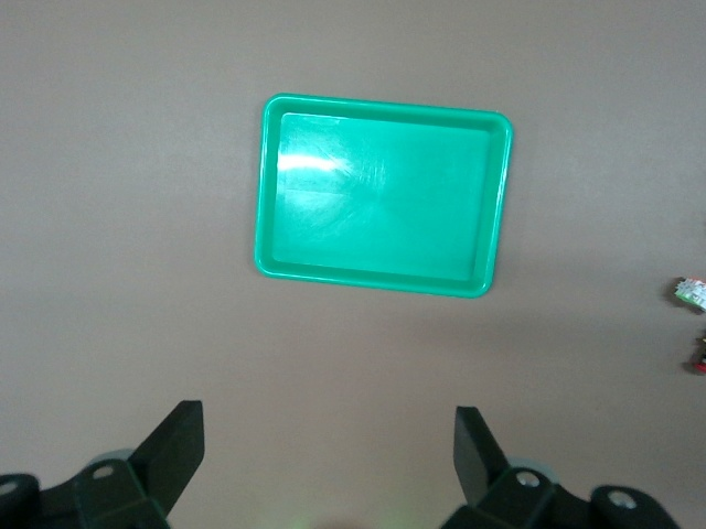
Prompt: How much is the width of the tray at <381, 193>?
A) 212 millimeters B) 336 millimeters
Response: B)

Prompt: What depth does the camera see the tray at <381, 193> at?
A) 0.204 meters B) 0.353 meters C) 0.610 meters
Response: C)

